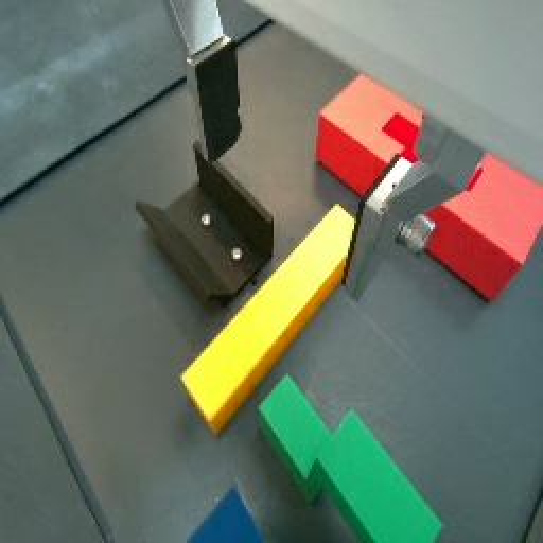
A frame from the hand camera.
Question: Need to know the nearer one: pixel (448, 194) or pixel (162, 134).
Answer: pixel (448, 194)

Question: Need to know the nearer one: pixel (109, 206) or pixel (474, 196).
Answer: pixel (474, 196)

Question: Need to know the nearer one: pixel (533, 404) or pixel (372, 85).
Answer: pixel (533, 404)

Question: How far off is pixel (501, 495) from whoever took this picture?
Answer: 26.1 centimetres

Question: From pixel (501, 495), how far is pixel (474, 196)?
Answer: 19.9 centimetres

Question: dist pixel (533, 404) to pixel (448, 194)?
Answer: 28.5 centimetres

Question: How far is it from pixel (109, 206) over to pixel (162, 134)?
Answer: 10.8 centimetres

